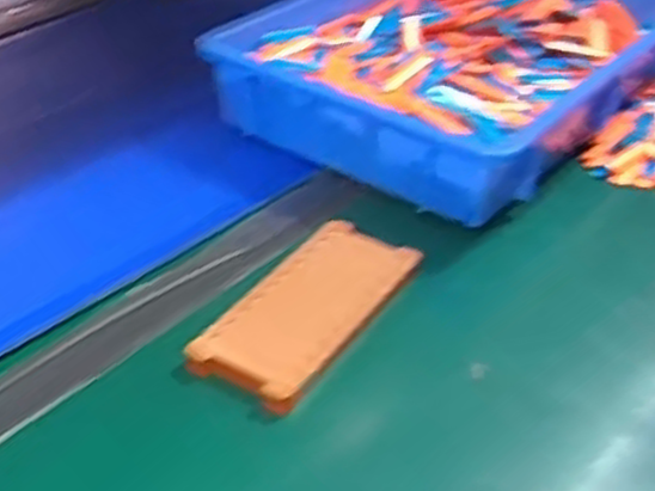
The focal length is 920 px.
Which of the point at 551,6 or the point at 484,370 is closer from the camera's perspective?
the point at 484,370

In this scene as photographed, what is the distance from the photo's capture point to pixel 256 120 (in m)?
0.761

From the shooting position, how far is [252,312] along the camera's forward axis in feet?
1.906

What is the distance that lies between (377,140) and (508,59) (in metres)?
0.253

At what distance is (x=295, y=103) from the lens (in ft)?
2.401

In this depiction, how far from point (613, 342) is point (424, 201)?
0.176 m

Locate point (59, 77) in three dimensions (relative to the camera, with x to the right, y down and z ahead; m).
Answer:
(-0.245, -0.153, 0.845)

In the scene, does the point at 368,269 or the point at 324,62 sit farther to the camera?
the point at 324,62

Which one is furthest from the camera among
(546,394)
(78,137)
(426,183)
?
(78,137)

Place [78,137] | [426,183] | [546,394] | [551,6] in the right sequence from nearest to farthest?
[546,394], [426,183], [78,137], [551,6]

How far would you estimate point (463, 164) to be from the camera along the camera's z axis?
665 mm

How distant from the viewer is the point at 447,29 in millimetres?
940

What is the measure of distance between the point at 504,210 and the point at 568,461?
0.684ft

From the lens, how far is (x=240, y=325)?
571 mm

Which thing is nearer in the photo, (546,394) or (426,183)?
(546,394)

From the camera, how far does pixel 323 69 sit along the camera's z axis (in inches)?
30.96

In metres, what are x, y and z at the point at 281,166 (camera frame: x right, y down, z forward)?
(-0.038, -0.064, 0.762)

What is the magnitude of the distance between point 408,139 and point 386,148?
25 mm

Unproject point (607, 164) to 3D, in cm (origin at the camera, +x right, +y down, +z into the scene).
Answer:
(24.2, -6.9, 80.8)

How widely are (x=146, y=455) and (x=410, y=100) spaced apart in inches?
14.28

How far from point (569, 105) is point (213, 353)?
0.431 metres

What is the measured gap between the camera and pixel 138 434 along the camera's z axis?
546mm

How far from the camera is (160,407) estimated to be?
0.543m
